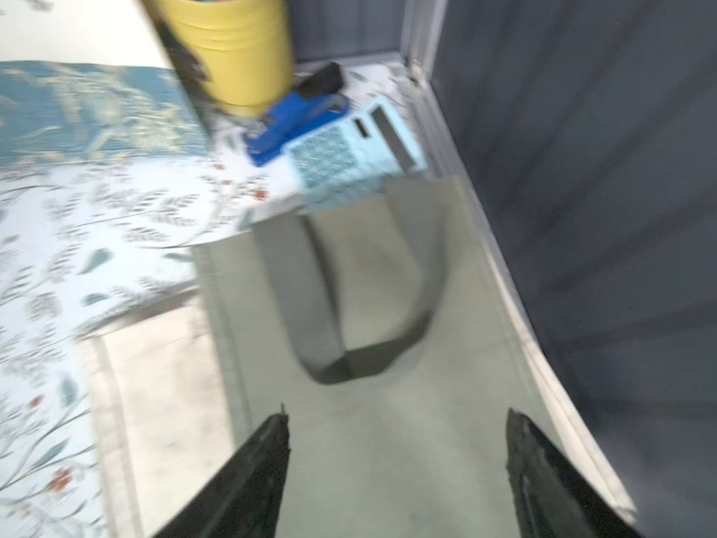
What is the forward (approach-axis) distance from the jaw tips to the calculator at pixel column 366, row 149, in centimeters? Looks like 34.8 centimeters.
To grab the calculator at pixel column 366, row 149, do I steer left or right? I'd say left.
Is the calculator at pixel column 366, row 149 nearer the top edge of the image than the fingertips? Yes.
